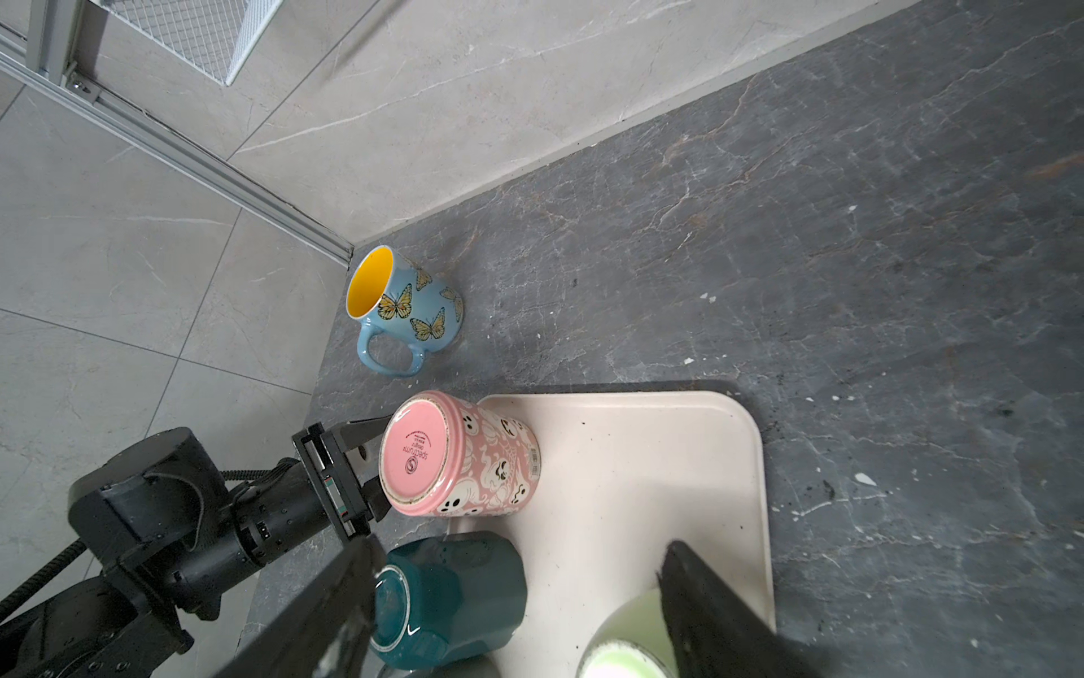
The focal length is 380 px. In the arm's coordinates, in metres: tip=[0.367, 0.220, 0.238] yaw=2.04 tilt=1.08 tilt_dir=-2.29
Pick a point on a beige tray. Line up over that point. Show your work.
Beige tray: at (652, 462)
Where the gripper would land: (705, 552)
Gap right in the image ≈ -0.025 m
Gap up in the image ≈ 0.059 m
Image right, in the arm's axes = (cos(yaw), sin(yaw)) = (cos(2.04), sin(2.04)) = (-0.452, 0.892)
Image up, in the arm's axes = (-sin(yaw), cos(yaw)) = (-0.892, -0.452)
Move = gap right * image right + gap up * image up = -0.025 * (-0.452, 0.892) + 0.059 * (-0.892, -0.452) = (-0.041, -0.049) m
Target = tip + move = (0.367, 0.220) + (-0.041, -0.049) = (0.326, 0.171) m
Distance to move = sqrt((-0.041)^2 + (-0.049)^2) = 0.064 m
Lined up before the move (within 0.02 m)? 0.064 >= 0.02, so no
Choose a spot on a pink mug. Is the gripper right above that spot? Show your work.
Pink mug: at (460, 460)
Where the gripper would land: (705, 552)
Gap right in the image ≈ -0.126 m
Gap up in the image ≈ 0.056 m
Image right, in the arm's axes = (cos(yaw), sin(yaw)) = (cos(2.04), sin(2.04)) = (-0.452, 0.892)
Image up, in the arm's axes = (-sin(yaw), cos(yaw)) = (-0.892, -0.452)
Move = gap right * image right + gap up * image up = -0.126 * (-0.452, 0.892) + 0.056 * (-0.892, -0.452) = (0.007, -0.138) m
Target = tip + move = (0.367, 0.220) + (0.007, -0.138) = (0.374, 0.082) m
Distance to move = sqrt(0.007^2 + (-0.138)^2) = 0.138 m
Lined up (within 0.02 m)? 0.138 >= 0.02, so no
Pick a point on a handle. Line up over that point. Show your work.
Handle: at (370, 330)
Where the gripper would land: (705, 552)
Gap right in the image ≈ -0.281 m
Gap up in the image ≈ 0.208 m
Image right, in the arm's axes = (cos(yaw), sin(yaw)) = (cos(2.04), sin(2.04)) = (-0.452, 0.892)
Image up, in the arm's axes = (-sin(yaw), cos(yaw)) = (-0.892, -0.452)
Move = gap right * image right + gap up * image up = -0.281 * (-0.452, 0.892) + 0.208 * (-0.892, -0.452) = (-0.059, -0.345) m
Target = tip + move = (0.367, 0.220) + (-0.059, -0.345) = (0.308, -0.125) m
Distance to move = sqrt((-0.059)^2 + (-0.345)^2) = 0.350 m
Lined up before the move (within 0.02 m)? 0.350 >= 0.02, so no
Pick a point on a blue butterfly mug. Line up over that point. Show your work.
Blue butterfly mug: at (401, 302)
Where the gripper would land: (705, 552)
Gap right in the image ≈ -0.242 m
Gap up in the image ≈ 0.230 m
Image right, in the arm's axes = (cos(yaw), sin(yaw)) = (cos(2.04), sin(2.04)) = (-0.452, 0.892)
Image up, in the arm's axes = (-sin(yaw), cos(yaw)) = (-0.892, -0.452)
Move = gap right * image right + gap up * image up = -0.242 * (-0.452, 0.892) + 0.230 * (-0.892, -0.452) = (-0.096, -0.320) m
Target = tip + move = (0.367, 0.220) + (-0.096, -0.320) = (0.271, -0.100) m
Distance to move = sqrt((-0.096)^2 + (-0.320)^2) = 0.334 m
Lined up before the move (within 0.02 m)? 0.334 >= 0.02, so no
